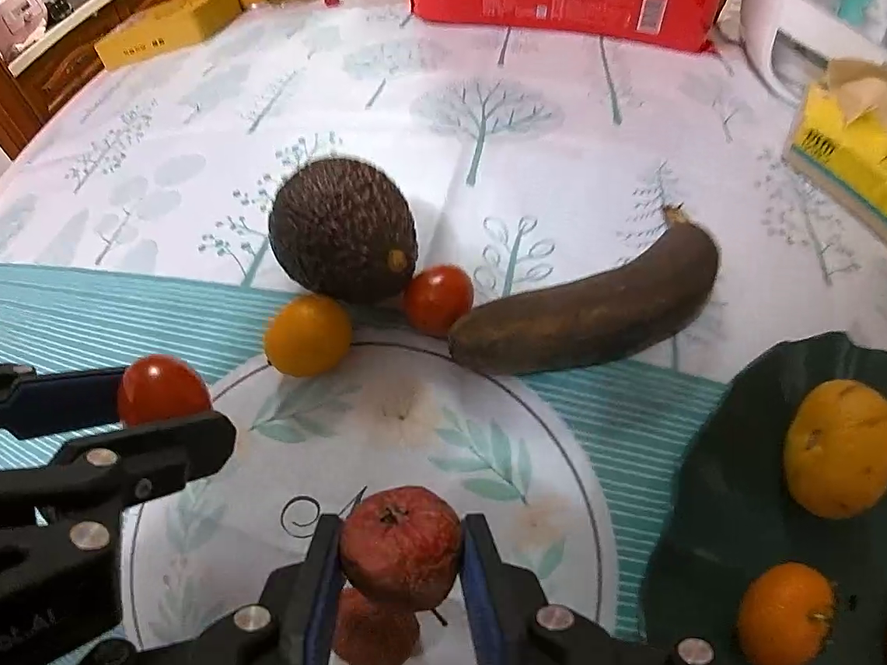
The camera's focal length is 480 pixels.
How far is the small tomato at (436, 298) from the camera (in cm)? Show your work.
Real span: about 3.0 cm
Edge pixels: (412, 325), (463, 270)
Span in the image = sqrt((463 - 412)^2 + (325 - 270)^2) = 75 px
Distance from the camera = focal length * real span / span in the image = 480 * 3.0 / 75 = 19.2 cm
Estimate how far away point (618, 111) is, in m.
0.254
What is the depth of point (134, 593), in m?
0.171
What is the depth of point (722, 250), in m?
0.201
